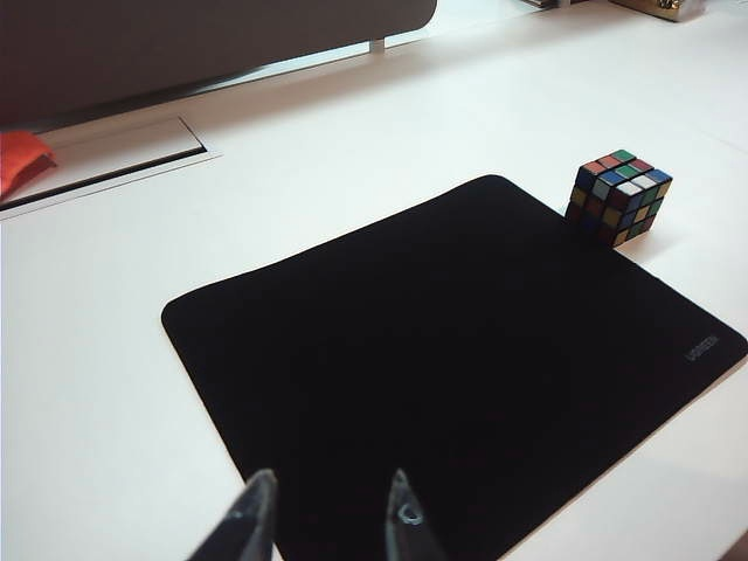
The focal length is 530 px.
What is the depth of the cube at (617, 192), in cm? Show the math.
Actual size ≈ 7.9 cm
Opposite edges: (593, 235), (637, 158)
Size in the image = √((637 - 593)² + (235 - 158)²) = 89 px
Distance from the camera = focal length × actual size / size in the image = 530 × 7.9 / 89 = 47.0 cm
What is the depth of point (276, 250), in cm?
47.4
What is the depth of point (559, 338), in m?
0.404
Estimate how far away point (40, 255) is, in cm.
46.3
